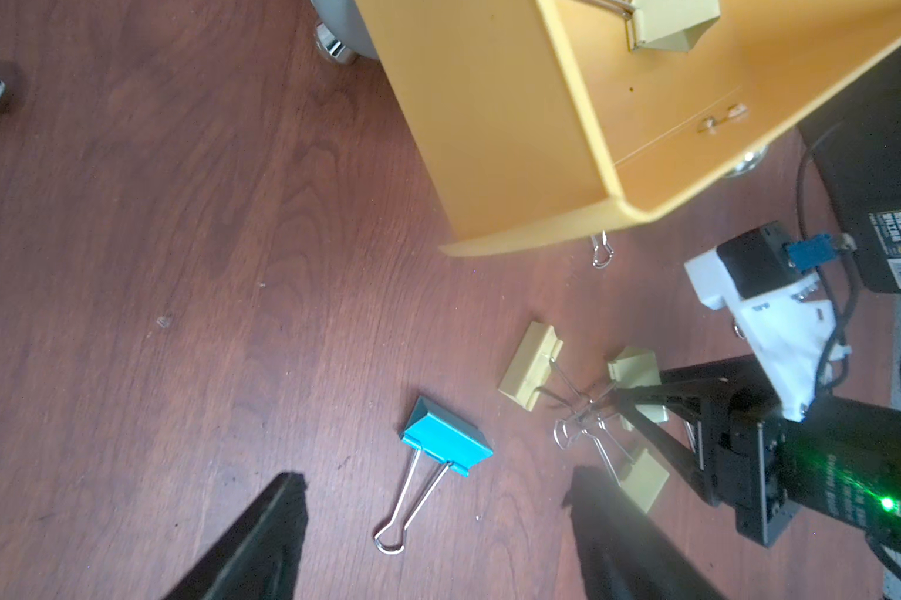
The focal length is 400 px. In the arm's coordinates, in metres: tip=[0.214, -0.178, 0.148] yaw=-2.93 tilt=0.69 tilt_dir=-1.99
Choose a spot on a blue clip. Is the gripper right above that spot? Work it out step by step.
Blue clip: at (436, 432)
Going straight down, the gripper lands at: (333, 370)
Offset right in the image ≈ 0.057 m
Offset up in the image ≈ -0.037 m
Image right, in the arm's axes = (cos(yaw), sin(yaw)) = (cos(-2.93), sin(-2.93)) = (-0.978, -0.210)
Image up, in the arm's axes = (-sin(yaw), cos(yaw)) = (0.210, -0.978)
Move = offset right × image right + offset up × image up = 0.057 × (-0.978, -0.210) + (-0.037) × (0.210, -0.978) = (-0.064, 0.024) m
New position = tip + move = (0.214, -0.178) + (-0.064, 0.024) = (0.150, -0.154) m
Length of the move = √((-0.064)² + 0.024²) = 0.068 m
Lined up (within 0.02 m)? 0.068 ≥ 0.02, so no
